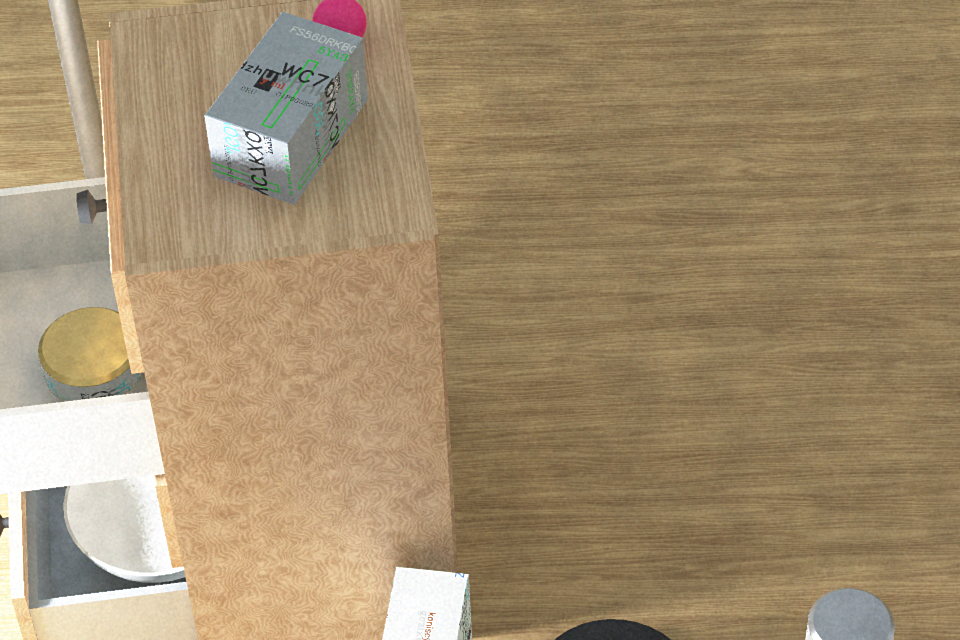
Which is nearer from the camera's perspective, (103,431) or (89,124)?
(103,431)

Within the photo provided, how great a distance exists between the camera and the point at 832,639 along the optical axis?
223.8 centimetres

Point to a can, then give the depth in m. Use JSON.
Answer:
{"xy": [86, 355], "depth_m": 2.187}

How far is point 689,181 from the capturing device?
2.72 metres

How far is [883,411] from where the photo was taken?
2.53 m

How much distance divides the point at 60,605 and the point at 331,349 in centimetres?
41.7

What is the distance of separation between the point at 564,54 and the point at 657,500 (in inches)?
23.48

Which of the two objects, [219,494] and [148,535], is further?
[148,535]

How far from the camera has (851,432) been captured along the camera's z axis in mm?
2513

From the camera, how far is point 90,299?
227.2 centimetres

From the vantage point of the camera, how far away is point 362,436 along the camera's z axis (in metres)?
2.12

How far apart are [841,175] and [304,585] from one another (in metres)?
0.79

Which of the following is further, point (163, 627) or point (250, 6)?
point (163, 627)

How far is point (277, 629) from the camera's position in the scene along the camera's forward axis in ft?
7.62

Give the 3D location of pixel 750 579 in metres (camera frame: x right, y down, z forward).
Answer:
(0.248, 0.238, 2.410)

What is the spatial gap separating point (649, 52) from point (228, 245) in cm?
99.3

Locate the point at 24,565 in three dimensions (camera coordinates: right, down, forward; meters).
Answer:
(-0.395, 0.213, 2.283)

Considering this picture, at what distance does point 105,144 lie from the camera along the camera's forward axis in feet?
6.68
